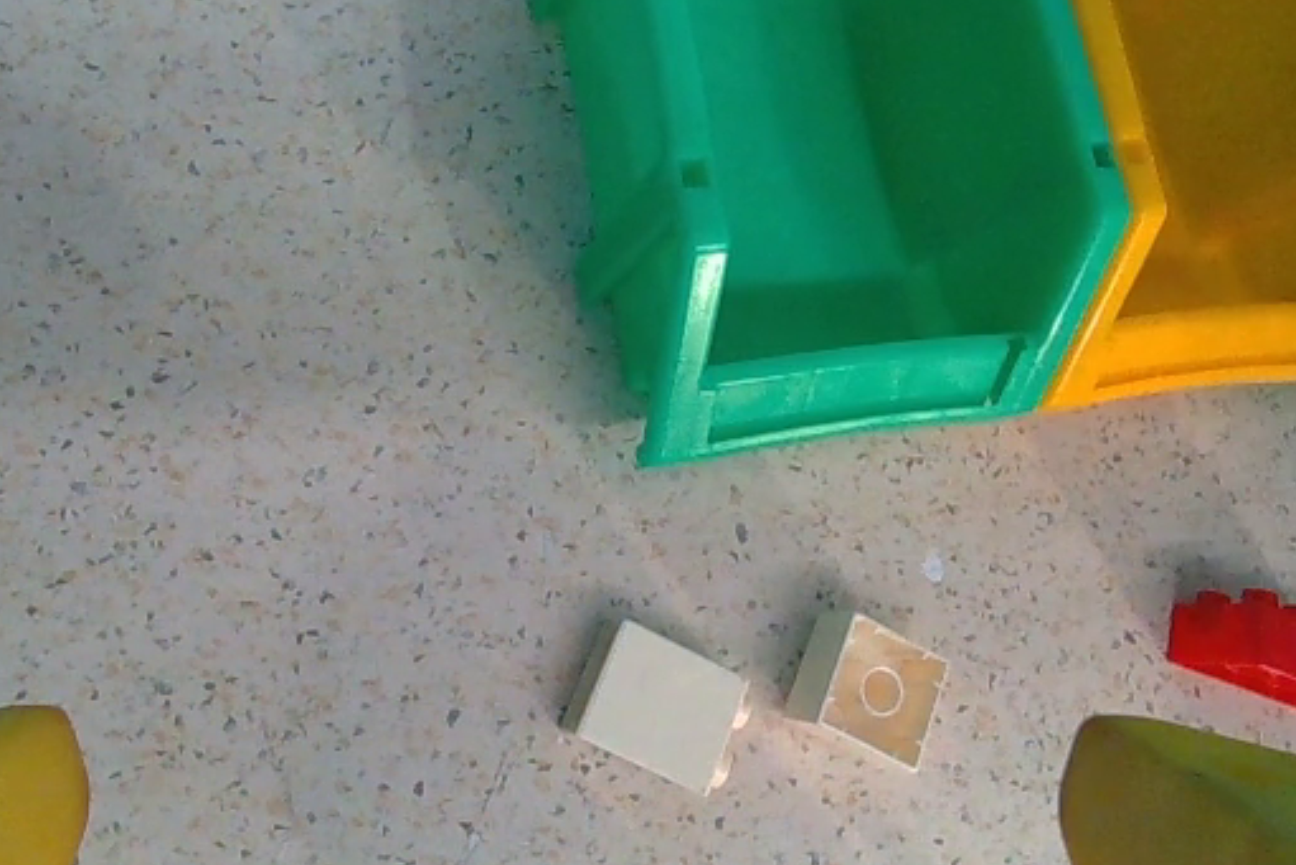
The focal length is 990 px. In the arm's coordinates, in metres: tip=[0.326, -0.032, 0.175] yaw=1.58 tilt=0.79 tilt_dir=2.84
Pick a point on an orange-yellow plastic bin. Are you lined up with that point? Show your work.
Orange-yellow plastic bin: at (1241, 52)
Spot straight below the gripper: (380, 708)
Error right in the image ~ 0.267 m
Error up in the image ~ 0.208 m
Image right, in the arm's axes = (cos(yaw), sin(yaw)) = (cos(1.58), sin(1.58)) = (-0.009, 1.000)
Image up, in the arm's axes = (-sin(yaw), cos(yaw)) = (-1.000, -0.009)
Move = error right * image right + error up * image up = 0.267 * (-0.009, 1.000) + 0.208 * (-1.000, -0.009) = (-0.210, 0.265) m
Goal = tip + move = (0.326, -0.032) + (-0.210, 0.265) = (0.116, 0.233) m
Distance to move = sqrt((-0.210)**2 + 0.265**2) = 0.338 m
Lined up (within 0.02 m)? 0.338 >= 0.02, so no
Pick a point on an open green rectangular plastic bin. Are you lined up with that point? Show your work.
Open green rectangular plastic bin: at (833, 128)
Spot straight below the gripper: (380, 708)
Error right in the image ~ 0.136 m
Error up in the image ~ 0.180 m
Image right, in the arm's axes = (cos(yaw), sin(yaw)) = (cos(1.58), sin(1.58)) = (-0.009, 1.000)
Image up, in the arm's axes = (-sin(yaw), cos(yaw)) = (-1.000, -0.009)
Move = error right * image right + error up * image up = 0.136 * (-0.009, 1.000) + 0.180 * (-1.000, -0.009) = (-0.181, 0.134) m
Goal = tip + move = (0.326, -0.032) + (-0.181, 0.134) = (0.145, 0.102) m
Distance to move = sqrt((-0.181)**2 + 0.134**2) = 0.225 m
Lined up (within 0.02 m)? 0.225 >= 0.02, so no
